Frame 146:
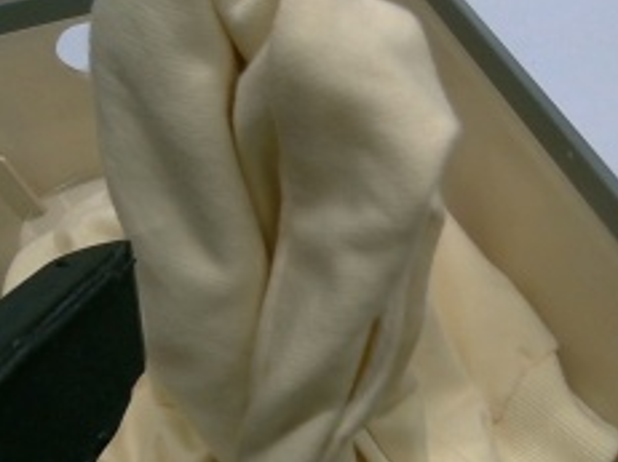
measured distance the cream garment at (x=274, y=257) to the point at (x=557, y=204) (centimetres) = 10.0
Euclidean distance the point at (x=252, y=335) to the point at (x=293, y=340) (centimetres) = 1.6
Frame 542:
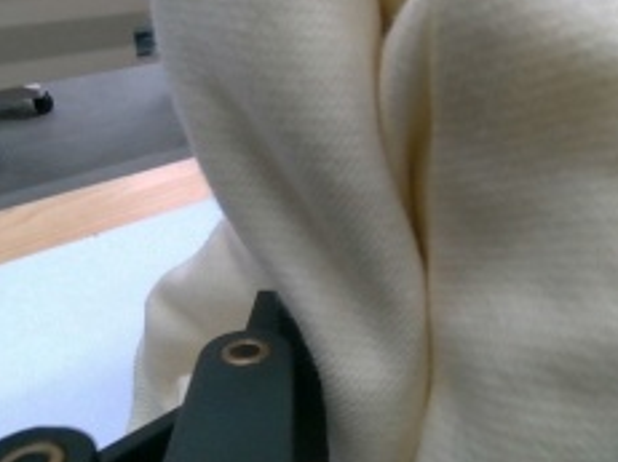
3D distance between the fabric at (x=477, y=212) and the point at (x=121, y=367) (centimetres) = 28.0
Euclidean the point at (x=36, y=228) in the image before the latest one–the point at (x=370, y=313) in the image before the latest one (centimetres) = 20.6
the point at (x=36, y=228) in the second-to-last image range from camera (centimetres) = 25.9
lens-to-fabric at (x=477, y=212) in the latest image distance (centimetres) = 5.9
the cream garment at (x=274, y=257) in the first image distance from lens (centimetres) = 11.3
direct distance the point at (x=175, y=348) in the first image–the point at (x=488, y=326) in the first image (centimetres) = 10.6
